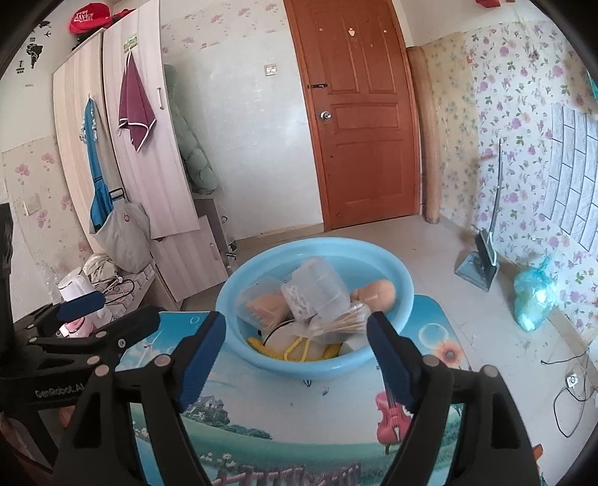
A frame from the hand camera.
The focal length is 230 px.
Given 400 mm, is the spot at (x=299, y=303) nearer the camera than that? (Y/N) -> Y
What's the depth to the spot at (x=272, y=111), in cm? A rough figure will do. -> It's about 130 cm away.
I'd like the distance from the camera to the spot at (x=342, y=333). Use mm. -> 237 mm or so.
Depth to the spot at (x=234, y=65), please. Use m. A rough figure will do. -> Close to 1.10 m.
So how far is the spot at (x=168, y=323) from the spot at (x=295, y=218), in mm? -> About 1401 mm.
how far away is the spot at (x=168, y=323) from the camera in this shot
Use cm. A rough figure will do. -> Its depth is about 39 cm.
